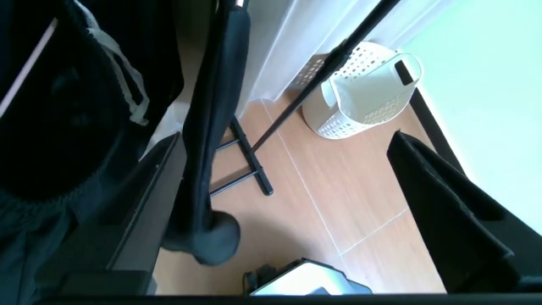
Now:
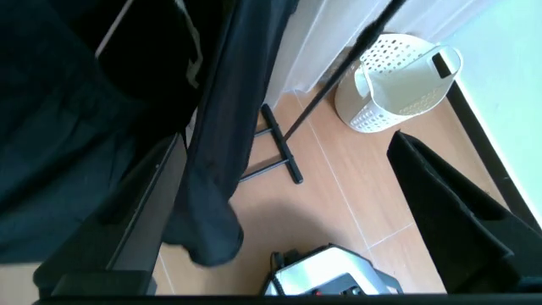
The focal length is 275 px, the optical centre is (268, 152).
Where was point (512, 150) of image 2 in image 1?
[468, 151]
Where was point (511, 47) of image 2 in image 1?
[464, 54]
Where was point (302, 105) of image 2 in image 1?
[270, 114]
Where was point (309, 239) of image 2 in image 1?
[281, 251]
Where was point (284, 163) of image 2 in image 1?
[253, 174]
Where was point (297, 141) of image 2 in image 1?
[265, 151]
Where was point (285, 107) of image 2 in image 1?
[252, 116]
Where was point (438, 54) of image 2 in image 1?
[400, 62]
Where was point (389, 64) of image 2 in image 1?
[354, 71]
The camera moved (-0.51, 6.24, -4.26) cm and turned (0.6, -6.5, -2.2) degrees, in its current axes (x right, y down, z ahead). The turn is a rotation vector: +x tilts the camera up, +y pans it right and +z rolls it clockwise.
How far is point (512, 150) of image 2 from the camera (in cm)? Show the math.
Match in image 1: (468, 151)
Lens distortion: small
Corrected for the turn = (468, 151) rotated by (-0.6, 6.5, 2.2) degrees = (520, 163)
Parallax in y = 163 - 150 = 13 px
Pixels from centre = 163 - 152 = 11 px
Depth = (focal length * move down - pixels from centre * move ahead) / parallax = (275 * 6.24 - 11 * (-4.26)) / 13 = (1716 - (-46.86)) / 13 = 1762.86 / 13 = 135.6 cm
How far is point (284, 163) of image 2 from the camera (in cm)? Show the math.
Match in image 1: (253, 174)
Lens distortion: small
Corrected for the turn = (253, 174) rotated by (-0.6, 6.5, 2.2) degrees = (283, 177)
Parallax in y = 177 - 163 = 14 px
Pixels from centre = 177 - 152 = 25 px
Depth = (focal length * move down - pixels from centre * move ahead) / parallax = (275 * 6.24 - 25 * (-4.26)) / 14 = (1716 - (-106.5)) / 14 = 1822.5 / 14 = 130.2 cm
